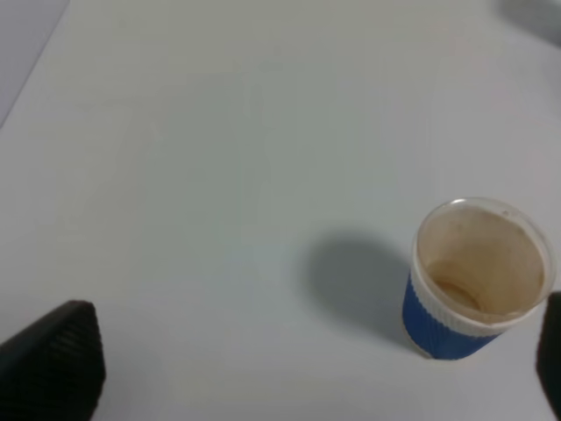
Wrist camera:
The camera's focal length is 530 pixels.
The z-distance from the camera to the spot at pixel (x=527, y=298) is 0.318 m.
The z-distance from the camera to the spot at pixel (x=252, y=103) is 0.531 m.
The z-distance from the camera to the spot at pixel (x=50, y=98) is 0.537 m.
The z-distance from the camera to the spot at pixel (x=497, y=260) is 0.349 m.
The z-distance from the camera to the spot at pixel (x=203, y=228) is 0.454 m.
